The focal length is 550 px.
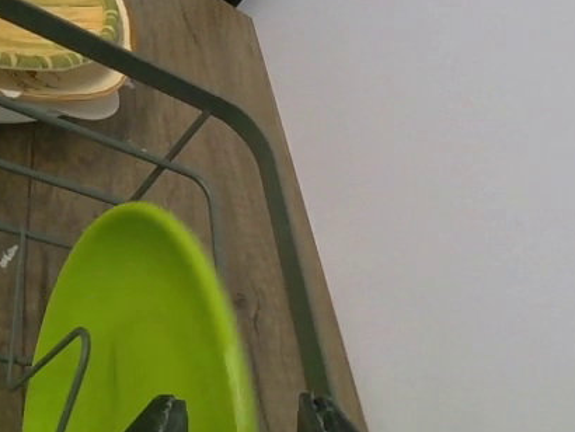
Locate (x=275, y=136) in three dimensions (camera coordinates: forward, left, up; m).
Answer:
(0.500, 0.012, 0.072)

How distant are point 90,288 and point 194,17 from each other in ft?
1.346

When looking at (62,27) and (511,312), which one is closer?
(62,27)

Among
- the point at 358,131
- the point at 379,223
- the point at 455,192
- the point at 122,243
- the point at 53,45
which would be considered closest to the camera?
the point at 122,243

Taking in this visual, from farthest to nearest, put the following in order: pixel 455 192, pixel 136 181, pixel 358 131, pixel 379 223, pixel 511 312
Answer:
pixel 358 131, pixel 379 223, pixel 455 192, pixel 136 181, pixel 511 312

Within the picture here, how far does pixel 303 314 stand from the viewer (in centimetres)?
18.6

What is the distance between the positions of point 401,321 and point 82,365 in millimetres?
252

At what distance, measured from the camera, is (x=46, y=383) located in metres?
0.182

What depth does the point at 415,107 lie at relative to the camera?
1.346 feet

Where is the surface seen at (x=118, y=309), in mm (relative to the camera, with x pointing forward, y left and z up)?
(163, 52, -29)

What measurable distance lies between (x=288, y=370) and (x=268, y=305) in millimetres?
45

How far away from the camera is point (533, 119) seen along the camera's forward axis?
340mm

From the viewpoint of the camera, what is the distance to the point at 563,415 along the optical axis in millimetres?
284

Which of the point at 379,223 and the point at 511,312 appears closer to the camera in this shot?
the point at 511,312

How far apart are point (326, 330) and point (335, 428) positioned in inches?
12.56

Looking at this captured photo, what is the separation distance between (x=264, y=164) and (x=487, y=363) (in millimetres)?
187

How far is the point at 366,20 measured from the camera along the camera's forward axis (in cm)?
47.5

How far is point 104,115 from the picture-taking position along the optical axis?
1.023 feet

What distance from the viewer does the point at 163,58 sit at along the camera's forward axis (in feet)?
1.458

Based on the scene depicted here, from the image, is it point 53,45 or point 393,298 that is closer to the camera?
point 53,45

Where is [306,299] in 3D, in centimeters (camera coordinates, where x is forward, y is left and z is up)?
(18.7, -0.6, -2.8)

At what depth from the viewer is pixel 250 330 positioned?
33.6 cm

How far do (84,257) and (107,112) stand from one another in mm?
164
